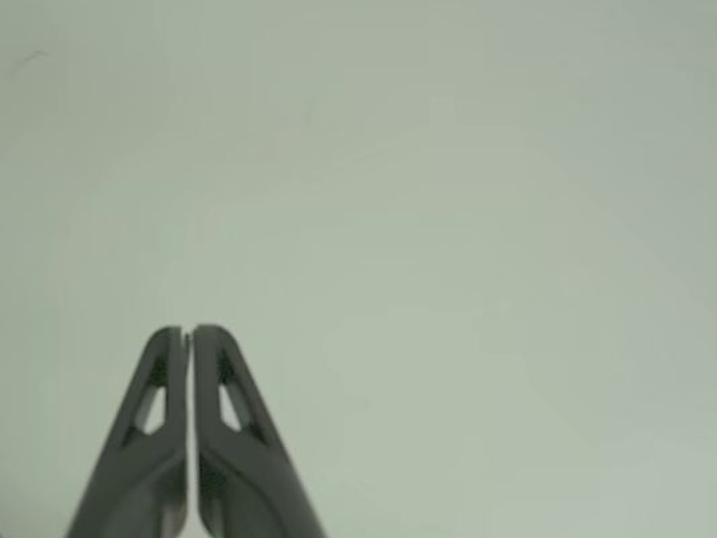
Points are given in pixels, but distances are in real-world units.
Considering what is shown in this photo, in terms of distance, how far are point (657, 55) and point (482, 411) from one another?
40.0cm

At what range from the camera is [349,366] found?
739mm

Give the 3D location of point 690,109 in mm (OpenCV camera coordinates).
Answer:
(281, -139, 665)

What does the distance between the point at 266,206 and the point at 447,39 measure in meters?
0.207

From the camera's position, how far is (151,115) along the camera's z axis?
0.554 metres

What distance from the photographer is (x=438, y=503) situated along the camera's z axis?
2.882 ft

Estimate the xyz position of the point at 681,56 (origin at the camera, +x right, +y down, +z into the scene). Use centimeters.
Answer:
(26.4, -17.8, 64.0)

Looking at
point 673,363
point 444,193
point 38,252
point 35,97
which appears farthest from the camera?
point 673,363

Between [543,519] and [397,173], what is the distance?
0.541 metres

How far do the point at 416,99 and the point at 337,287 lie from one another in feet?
0.643

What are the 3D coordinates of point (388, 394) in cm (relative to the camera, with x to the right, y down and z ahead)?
(3.1, 14.2, 76.9)

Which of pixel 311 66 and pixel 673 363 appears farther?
pixel 673 363

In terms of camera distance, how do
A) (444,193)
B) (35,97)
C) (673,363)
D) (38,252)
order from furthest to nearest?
(673,363), (444,193), (38,252), (35,97)

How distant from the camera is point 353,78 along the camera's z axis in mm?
584

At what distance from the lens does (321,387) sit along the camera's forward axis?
2.450ft

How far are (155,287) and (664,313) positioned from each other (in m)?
0.528

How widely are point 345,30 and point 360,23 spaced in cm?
1.3

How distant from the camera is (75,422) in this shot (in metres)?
0.698

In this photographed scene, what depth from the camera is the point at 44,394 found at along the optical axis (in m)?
0.670

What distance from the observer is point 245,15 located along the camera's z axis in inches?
21.06

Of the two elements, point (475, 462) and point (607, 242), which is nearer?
point (607, 242)

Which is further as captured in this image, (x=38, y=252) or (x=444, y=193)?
(x=444, y=193)

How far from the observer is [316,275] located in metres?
0.672
